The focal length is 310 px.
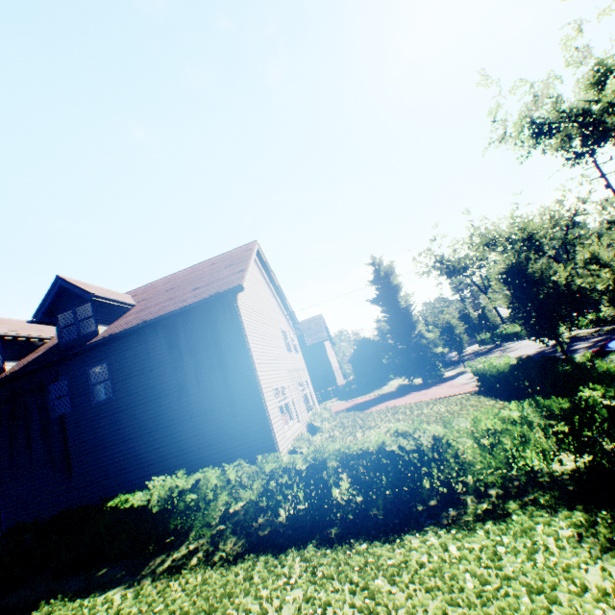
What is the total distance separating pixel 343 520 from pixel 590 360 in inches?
396

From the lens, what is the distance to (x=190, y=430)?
11.8 metres

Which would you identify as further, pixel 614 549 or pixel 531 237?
pixel 531 237

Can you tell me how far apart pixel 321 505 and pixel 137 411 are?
898 centimetres

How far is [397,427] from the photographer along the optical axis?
771 centimetres

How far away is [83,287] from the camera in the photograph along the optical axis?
1345 centimetres

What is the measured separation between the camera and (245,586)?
5035 millimetres

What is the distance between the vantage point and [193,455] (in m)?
11.6

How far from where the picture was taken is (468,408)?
14.8m

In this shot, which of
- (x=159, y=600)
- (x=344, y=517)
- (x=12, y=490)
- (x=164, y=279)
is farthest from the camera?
(x=164, y=279)

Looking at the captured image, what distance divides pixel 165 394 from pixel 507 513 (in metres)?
11.5

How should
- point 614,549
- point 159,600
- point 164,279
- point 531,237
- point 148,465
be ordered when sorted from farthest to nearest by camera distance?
1. point 531,237
2. point 164,279
3. point 148,465
4. point 159,600
5. point 614,549

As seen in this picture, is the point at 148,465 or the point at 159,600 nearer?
the point at 159,600

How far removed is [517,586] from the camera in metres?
3.88

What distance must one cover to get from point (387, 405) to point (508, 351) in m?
23.4

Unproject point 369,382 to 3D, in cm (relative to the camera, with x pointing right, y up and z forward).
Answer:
(702, -855, 3484)

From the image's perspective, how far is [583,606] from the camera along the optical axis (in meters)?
3.40

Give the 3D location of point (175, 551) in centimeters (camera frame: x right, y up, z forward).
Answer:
(-302, -557, 704)

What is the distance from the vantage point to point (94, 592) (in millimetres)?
6488

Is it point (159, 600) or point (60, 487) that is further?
point (60, 487)

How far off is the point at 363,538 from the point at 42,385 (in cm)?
1473

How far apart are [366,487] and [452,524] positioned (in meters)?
1.78

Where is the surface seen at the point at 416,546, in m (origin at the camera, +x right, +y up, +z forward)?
(1.84, -4.03, 5.18)
